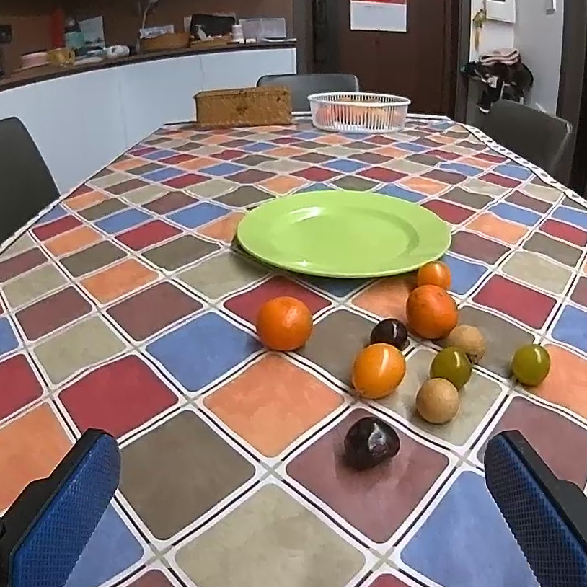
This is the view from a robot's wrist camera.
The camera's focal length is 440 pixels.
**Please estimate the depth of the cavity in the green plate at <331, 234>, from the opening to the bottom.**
0.015 m

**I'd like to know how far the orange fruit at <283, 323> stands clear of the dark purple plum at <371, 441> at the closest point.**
0.086 m

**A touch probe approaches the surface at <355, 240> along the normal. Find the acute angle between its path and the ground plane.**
89 deg

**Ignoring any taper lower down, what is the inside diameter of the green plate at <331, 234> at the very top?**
0.191 m

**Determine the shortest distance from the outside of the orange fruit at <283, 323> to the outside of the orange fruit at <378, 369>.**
0.046 m

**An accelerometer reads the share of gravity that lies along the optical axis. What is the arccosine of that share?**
59 deg

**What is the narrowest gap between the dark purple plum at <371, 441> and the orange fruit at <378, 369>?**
0.033 m

